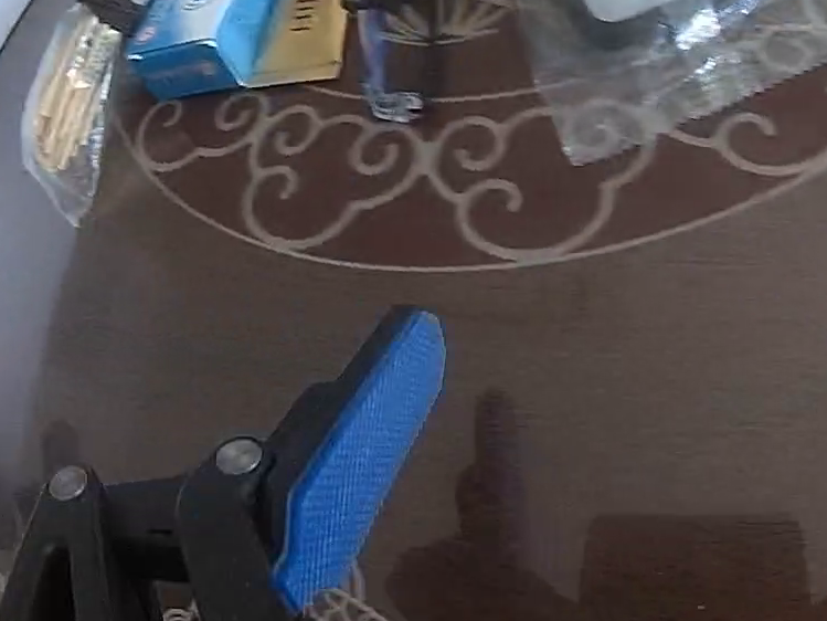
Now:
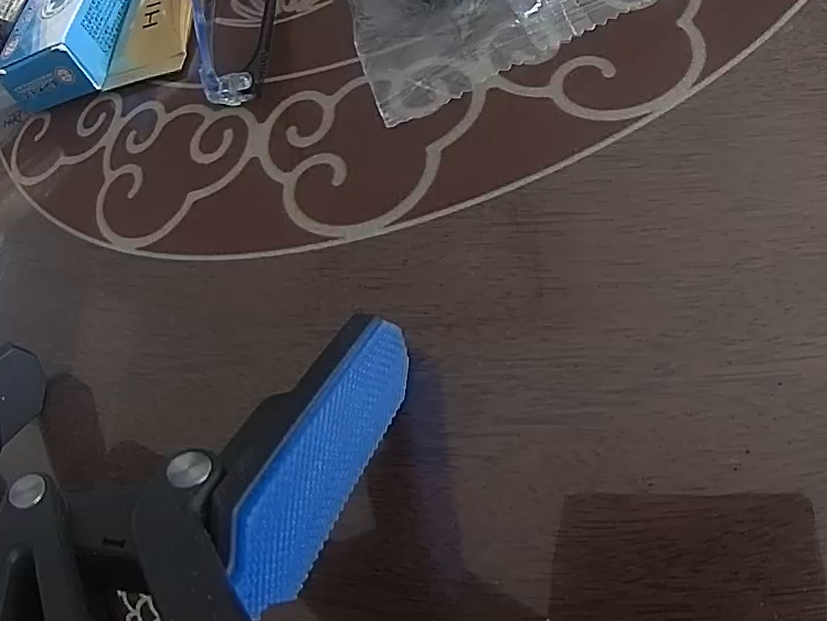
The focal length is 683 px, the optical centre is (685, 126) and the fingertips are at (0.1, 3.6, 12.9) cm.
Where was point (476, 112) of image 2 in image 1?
[648, 155]
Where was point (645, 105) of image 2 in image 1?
[801, 163]
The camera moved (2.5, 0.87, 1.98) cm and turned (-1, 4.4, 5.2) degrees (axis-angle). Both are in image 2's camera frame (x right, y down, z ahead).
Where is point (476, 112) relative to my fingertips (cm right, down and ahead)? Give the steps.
In image 1: (648, 155)
Lens distortion: small
Without the rotation = (648, 155) rotated by (1, -4.4, -5.2) degrees = (597, 149)
Shift in x = 597 - 476 = 121 px
Pixels from centre = 597 - 685 = -88 px
Depth = (focal length * move right - pixels from centre * move ahead) / shift = (683 * 2.5 - (-88) * 1.98) / 121 = (1707.5 - (-174.24)) / 121 = 1881.74 / 121 = 15.6 cm
Right of the camera: about -4.9 cm
Down from the camera: about -0.3 cm
Offset = (right, down, depth) - fingertips = (-4.9, -0.3, 15.6) - (0.1, 3.6, 12.9) = (-5.0, -3.9, 2.7) cm
Between the fingers? no
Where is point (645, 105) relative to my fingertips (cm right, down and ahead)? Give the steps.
In image 1: (801, 163)
Lens distortion: small
Without the rotation = (801, 163) rotated by (1, -4.4, -5.2) degrees = (750, 143)
Shift in x = 750 - 645 = 105 px
Pixels from centre = 750 - 685 = 65 px
Depth = (focal length * move right - pixels from centre * move ahead) / shift = (683 * 2.5 - 65 * 1.98) / 105 = (1707.5 - 128.7) / 105 = 1578.8 / 105 = 15.0 cm
Right of the camera = (x - centre x) * depth / focal length = (645 - 685) * 15.0 / 683 = -0.9 cm
Down from the camera = (y - centre y) * depth / focal length = (105 - 126) * 15.0 / 683 = -0.5 cm
Offset = (right, down, depth) - fingertips = (-0.9, -0.5, 15.0) - (0.1, 3.6, 12.9) = (-1.0, -4.1, 2.1) cm
Between the fingers? no
